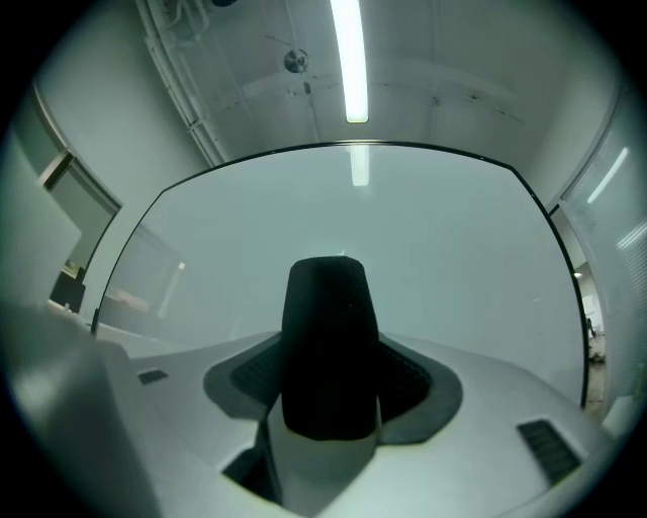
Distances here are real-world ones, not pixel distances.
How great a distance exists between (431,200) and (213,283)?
0.853ft

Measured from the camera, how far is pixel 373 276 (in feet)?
0.39

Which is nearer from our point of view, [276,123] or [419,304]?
[419,304]

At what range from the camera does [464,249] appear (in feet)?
0.38

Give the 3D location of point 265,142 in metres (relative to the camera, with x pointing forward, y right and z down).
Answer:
(1.729, -0.845, -1.606)

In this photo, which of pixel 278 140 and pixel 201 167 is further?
pixel 278 140

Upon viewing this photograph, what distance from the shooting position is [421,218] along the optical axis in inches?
5.52

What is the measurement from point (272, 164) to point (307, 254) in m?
0.22

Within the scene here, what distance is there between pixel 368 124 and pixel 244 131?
1.50 meters

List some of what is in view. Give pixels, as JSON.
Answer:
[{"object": "ceiling light strip", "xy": [348, 61]}]

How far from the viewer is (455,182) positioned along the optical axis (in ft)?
0.53

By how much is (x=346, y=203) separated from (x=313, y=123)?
202.1 centimetres

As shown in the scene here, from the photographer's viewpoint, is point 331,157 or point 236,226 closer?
point 236,226

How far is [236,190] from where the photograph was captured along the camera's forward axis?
0.23 metres

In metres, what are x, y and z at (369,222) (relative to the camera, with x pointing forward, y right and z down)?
(0.147, 0.043, -0.036)

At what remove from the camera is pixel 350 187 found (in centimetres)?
17.8

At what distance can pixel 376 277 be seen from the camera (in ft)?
0.39

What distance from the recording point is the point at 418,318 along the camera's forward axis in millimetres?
99
